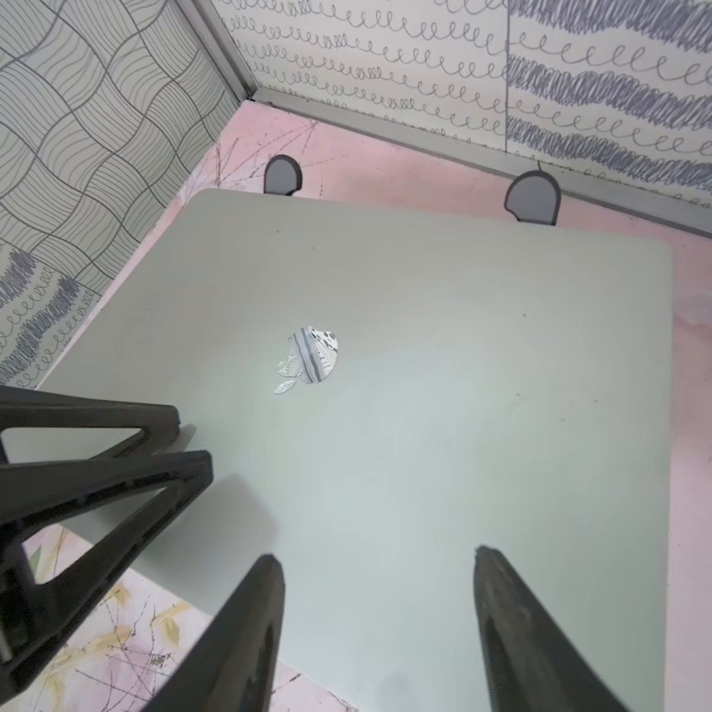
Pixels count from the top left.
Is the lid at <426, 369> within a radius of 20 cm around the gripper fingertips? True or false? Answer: true
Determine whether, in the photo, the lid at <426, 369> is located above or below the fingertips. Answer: above
